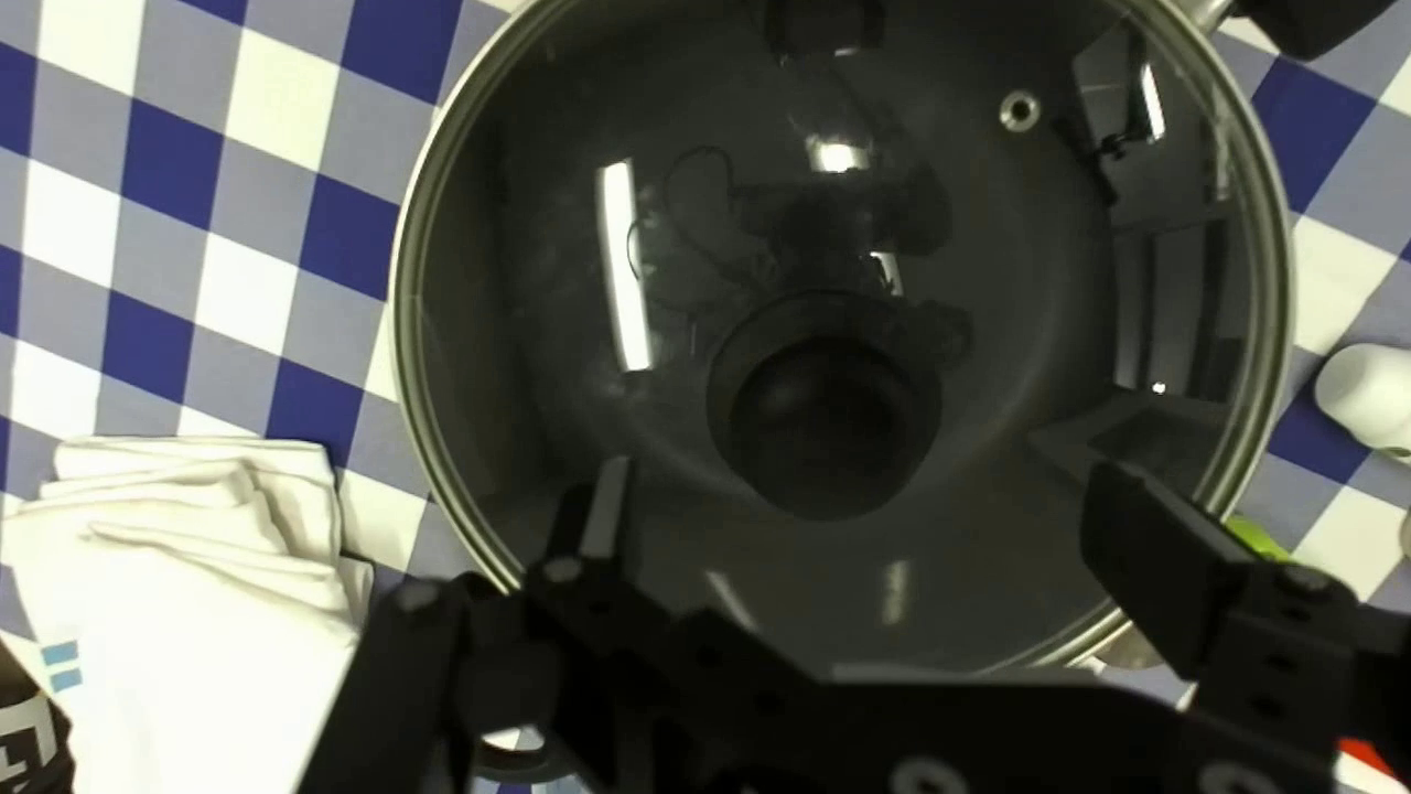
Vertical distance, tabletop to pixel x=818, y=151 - 1.7 cm
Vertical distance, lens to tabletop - 32.7 cm
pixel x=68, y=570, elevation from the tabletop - 3.2 cm
